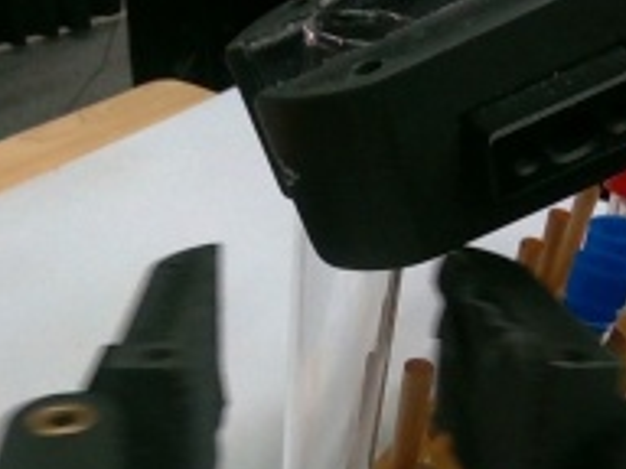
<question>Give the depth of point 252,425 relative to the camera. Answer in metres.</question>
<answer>0.295</answer>
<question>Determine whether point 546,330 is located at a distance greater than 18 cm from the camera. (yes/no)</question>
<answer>no</answer>
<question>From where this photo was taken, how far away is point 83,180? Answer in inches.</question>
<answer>17.9</answer>
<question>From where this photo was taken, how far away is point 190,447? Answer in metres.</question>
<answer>0.080</answer>
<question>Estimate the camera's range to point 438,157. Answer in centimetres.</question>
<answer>7.1</answer>
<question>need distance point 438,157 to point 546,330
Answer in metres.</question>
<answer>0.026</answer>
